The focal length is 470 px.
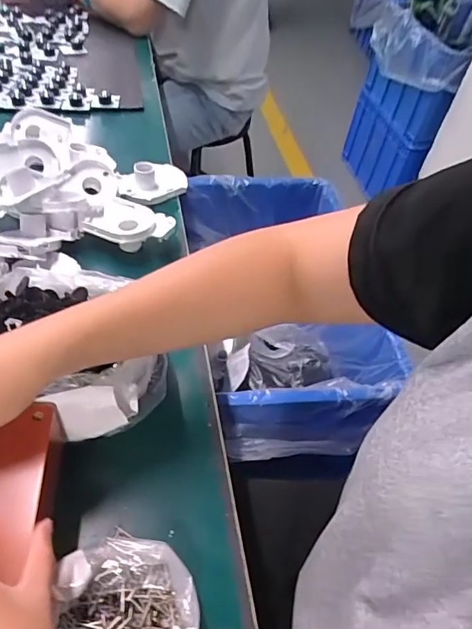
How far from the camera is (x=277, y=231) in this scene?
14.78 inches

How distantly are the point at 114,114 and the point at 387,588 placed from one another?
0.766 meters

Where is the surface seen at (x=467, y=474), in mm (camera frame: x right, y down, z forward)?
(111, 80, 236)

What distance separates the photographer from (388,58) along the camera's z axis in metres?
1.682

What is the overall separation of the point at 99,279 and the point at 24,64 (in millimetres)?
631

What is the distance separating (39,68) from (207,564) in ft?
2.800

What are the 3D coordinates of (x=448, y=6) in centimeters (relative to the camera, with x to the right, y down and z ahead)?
(59.4, -86.6, 162.6)

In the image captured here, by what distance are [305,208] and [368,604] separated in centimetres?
88.3

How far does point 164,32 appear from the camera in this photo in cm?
110.5

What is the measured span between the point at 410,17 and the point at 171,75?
2.547 feet

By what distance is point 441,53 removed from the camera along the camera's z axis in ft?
4.987

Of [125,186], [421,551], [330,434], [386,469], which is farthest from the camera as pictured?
[330,434]

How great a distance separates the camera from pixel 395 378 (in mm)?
694

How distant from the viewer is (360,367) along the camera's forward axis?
0.776 metres

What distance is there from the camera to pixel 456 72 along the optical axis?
147.8 cm

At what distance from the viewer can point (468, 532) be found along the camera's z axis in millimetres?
231

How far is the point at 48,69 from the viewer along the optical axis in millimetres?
836

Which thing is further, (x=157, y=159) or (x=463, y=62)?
(x=463, y=62)

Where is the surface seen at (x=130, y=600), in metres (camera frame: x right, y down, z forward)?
(-0.070, 0.191, 0.280)

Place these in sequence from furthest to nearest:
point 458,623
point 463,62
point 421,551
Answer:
point 463,62
point 421,551
point 458,623

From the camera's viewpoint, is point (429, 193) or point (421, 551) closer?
point (421, 551)

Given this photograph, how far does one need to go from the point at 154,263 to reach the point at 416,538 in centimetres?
41.3

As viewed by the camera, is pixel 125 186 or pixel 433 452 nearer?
pixel 433 452
